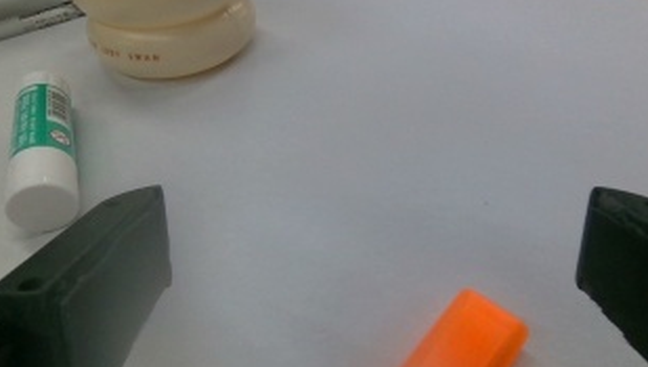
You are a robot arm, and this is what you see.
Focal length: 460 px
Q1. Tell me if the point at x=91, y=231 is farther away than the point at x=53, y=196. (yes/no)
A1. No

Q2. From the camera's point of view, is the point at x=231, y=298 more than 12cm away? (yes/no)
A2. Yes

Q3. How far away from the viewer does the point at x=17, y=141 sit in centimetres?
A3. 19.8cm

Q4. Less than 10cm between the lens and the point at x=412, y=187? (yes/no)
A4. No

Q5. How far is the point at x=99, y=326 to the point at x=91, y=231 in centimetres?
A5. 1.5cm

